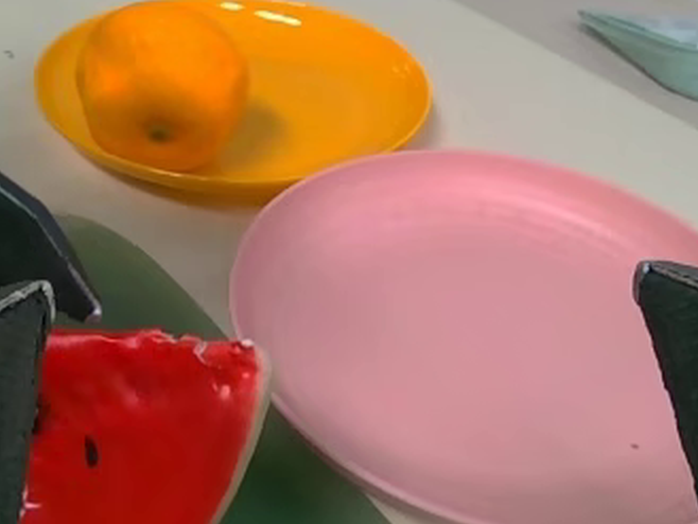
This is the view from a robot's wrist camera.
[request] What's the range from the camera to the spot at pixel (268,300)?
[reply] Around 0.306 metres.
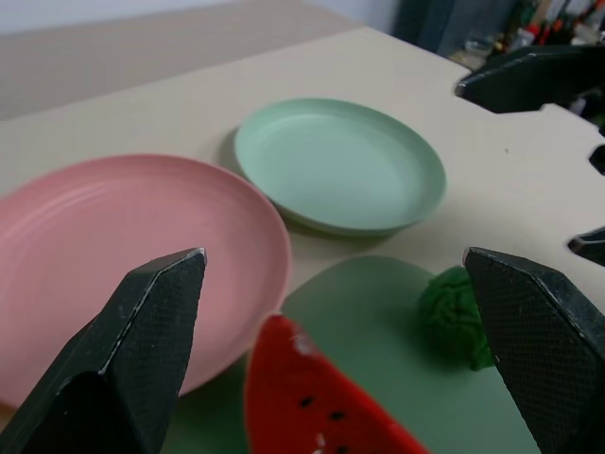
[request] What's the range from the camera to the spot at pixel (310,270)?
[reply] Around 0.272 metres.
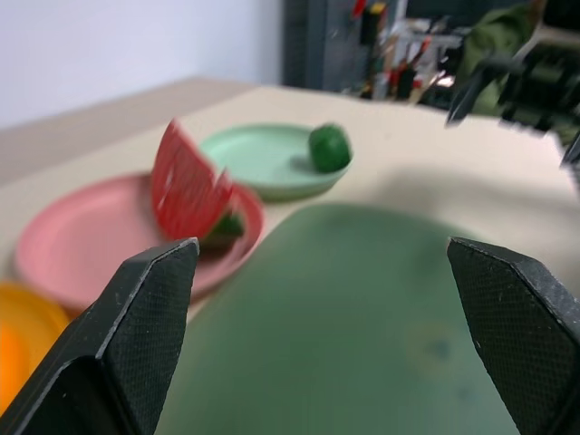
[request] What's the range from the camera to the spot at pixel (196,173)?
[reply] Around 0.288 metres.
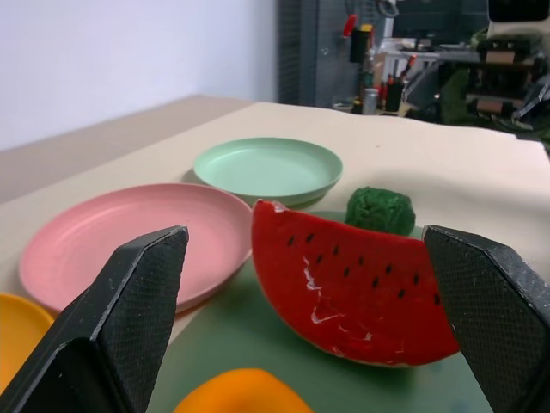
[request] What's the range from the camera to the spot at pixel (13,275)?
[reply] Around 0.270 metres.
